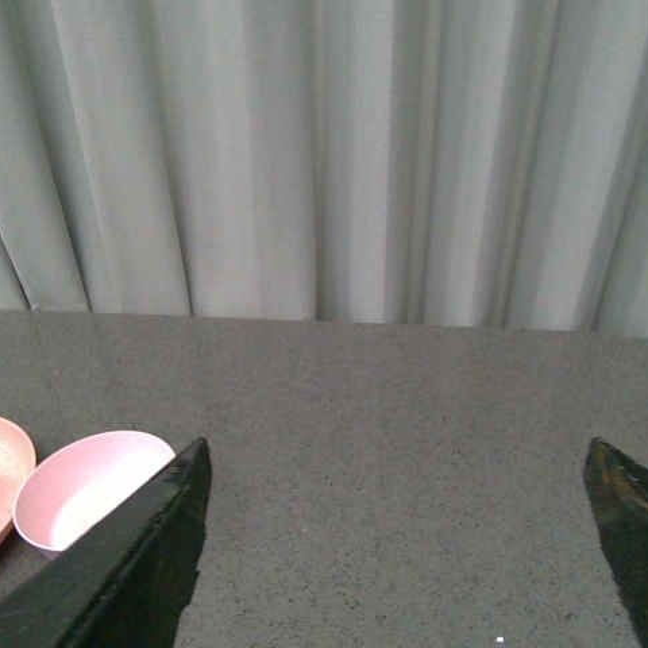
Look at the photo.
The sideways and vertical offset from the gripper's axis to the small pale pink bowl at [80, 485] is 23.4 centimetres to the left and 27.3 centimetres down.
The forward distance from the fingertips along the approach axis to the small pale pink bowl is 25.2 centimetres.
